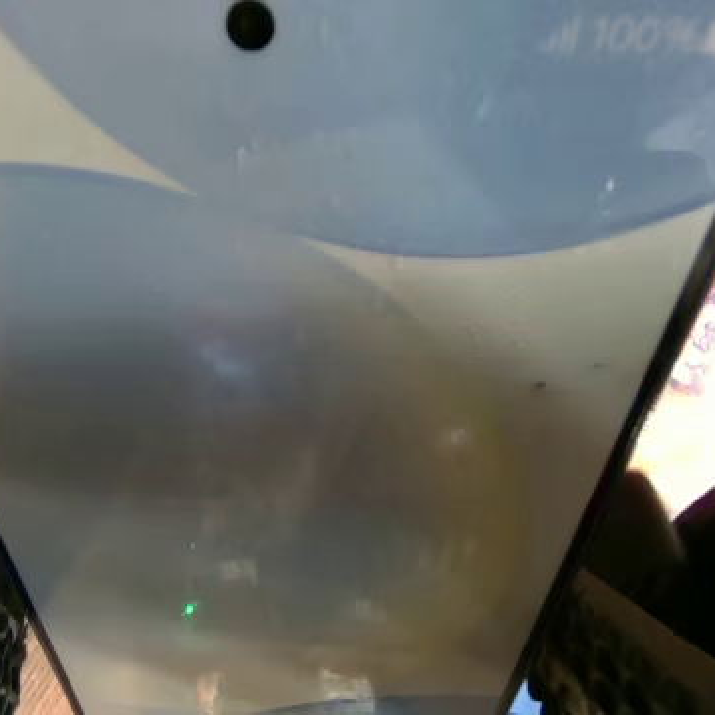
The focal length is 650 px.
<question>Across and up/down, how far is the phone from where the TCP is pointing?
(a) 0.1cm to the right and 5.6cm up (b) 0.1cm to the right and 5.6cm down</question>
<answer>(a) 0.1cm to the right and 5.6cm up</answer>
